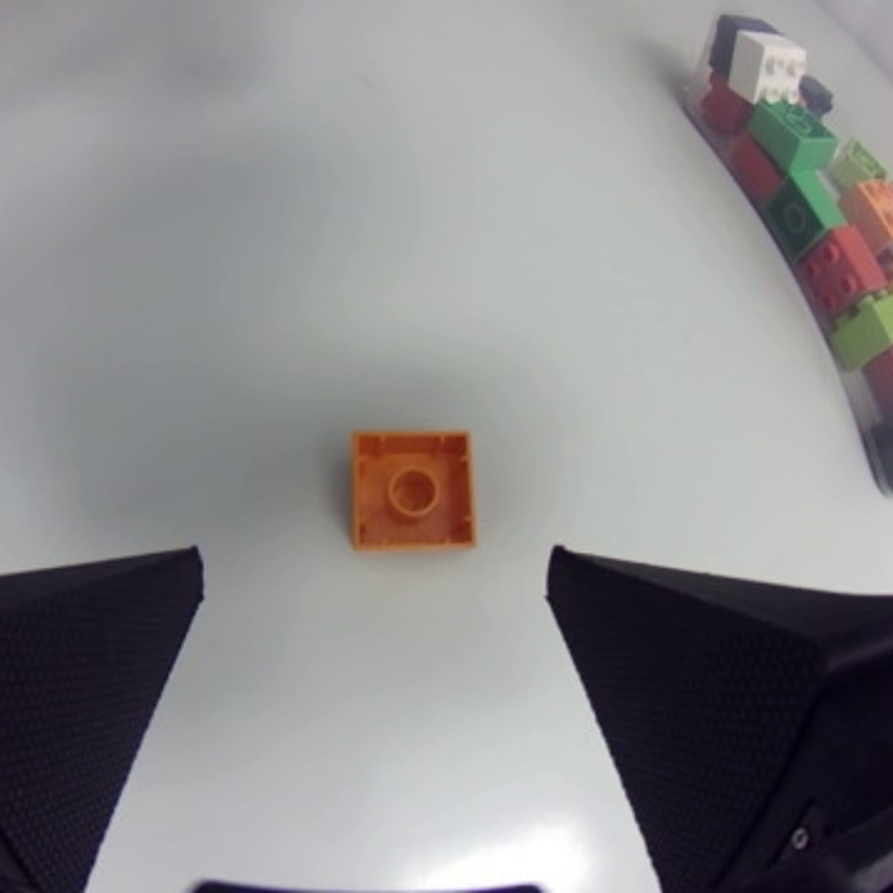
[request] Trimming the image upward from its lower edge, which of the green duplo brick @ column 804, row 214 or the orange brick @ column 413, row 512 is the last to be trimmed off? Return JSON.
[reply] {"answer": "the green duplo brick"}
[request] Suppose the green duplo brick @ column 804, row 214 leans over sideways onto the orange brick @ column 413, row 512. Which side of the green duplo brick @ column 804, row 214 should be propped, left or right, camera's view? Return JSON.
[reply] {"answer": "left"}
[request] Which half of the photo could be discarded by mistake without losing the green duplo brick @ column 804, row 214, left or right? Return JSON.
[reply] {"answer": "left"}
